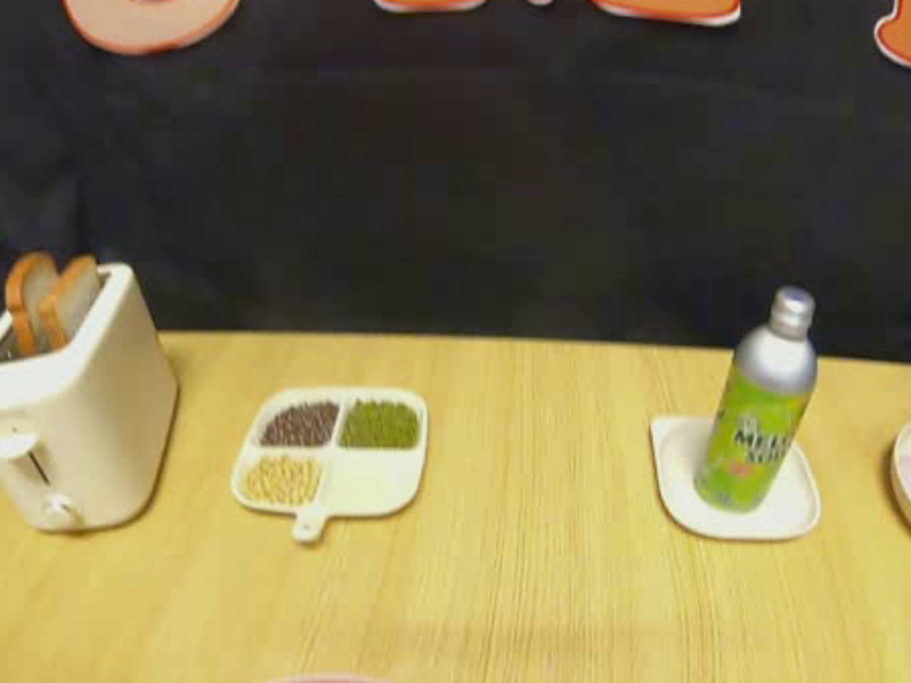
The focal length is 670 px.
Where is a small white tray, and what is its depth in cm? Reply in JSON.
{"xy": [362, 476], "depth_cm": 54.5}
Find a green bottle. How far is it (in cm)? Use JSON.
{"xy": [779, 364], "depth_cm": 37.7}
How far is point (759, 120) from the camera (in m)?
0.50
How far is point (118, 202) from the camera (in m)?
0.79
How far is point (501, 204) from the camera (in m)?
0.66
